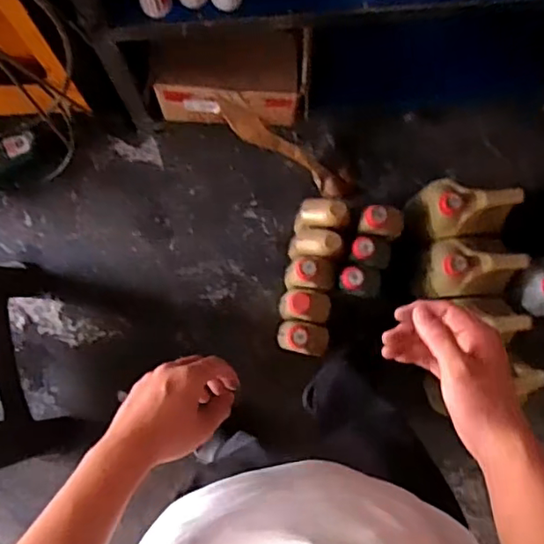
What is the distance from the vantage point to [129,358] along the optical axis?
1.42 metres

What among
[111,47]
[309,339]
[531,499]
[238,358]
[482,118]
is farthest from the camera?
[482,118]

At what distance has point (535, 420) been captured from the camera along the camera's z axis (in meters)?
1.42

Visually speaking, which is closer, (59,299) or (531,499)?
(531,499)

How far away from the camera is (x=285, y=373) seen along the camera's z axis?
1.36 meters

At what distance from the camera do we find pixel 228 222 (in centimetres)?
143.1

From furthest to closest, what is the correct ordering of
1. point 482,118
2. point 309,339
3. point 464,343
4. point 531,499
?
point 482,118
point 309,339
point 464,343
point 531,499

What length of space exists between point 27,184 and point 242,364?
0.67 metres

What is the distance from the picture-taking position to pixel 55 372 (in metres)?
1.38

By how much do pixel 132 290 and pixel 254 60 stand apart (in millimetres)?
598

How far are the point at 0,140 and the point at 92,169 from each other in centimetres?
20.7

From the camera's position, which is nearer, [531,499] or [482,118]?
[531,499]

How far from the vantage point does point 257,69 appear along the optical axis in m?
1.30

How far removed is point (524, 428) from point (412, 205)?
1.09m

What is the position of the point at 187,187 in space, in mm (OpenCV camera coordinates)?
(-205, -201, 1437)

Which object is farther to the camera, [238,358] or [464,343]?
[238,358]

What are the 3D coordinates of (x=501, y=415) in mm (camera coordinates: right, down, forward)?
(172, 108, 425)

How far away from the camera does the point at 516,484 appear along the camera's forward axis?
16.16 inches

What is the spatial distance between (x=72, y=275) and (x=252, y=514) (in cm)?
108.7

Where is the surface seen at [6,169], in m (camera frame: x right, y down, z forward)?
(-0.621, -0.236, 1.386)

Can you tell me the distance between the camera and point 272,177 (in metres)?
1.43

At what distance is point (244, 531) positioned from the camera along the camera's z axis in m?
0.44

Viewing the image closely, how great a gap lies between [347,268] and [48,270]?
73.2cm
